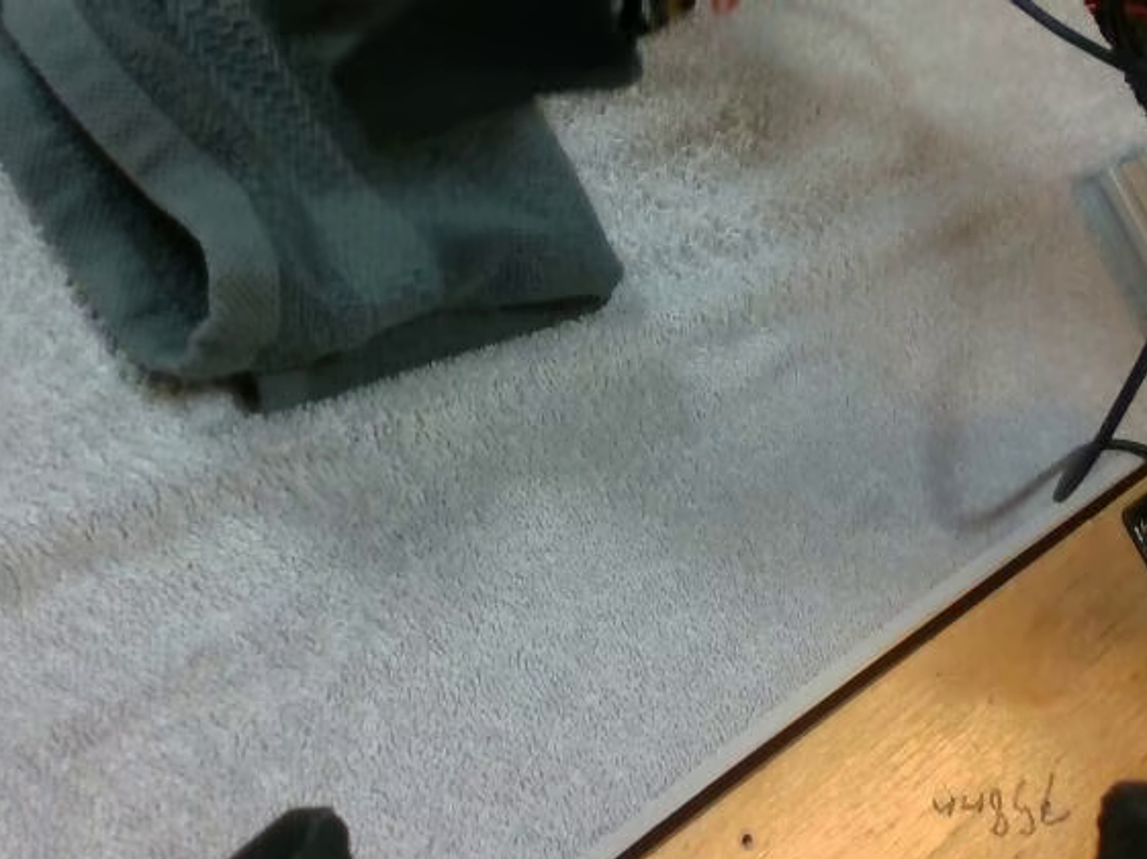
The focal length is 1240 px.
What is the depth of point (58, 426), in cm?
32.1
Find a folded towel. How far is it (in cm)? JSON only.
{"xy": [297, 205], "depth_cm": 33.4}
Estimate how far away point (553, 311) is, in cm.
40.8
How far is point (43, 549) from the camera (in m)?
0.311
